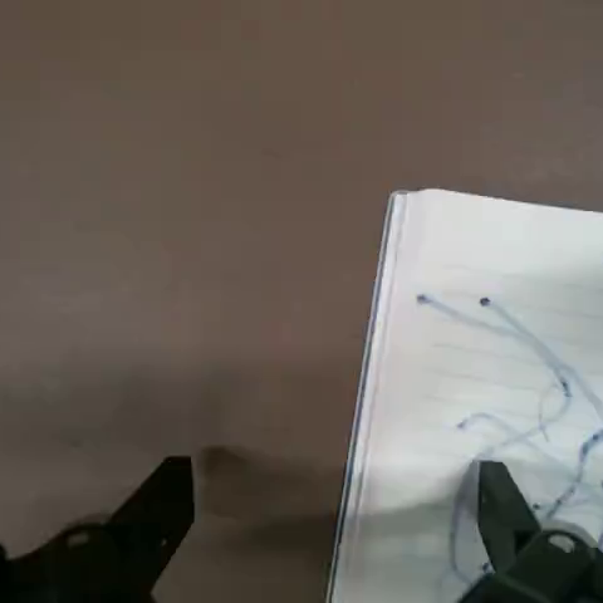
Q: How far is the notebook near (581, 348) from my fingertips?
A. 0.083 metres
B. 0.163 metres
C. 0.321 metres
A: A
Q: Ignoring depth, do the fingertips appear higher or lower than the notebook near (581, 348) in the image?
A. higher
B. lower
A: B
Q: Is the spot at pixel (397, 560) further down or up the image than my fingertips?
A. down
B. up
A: A
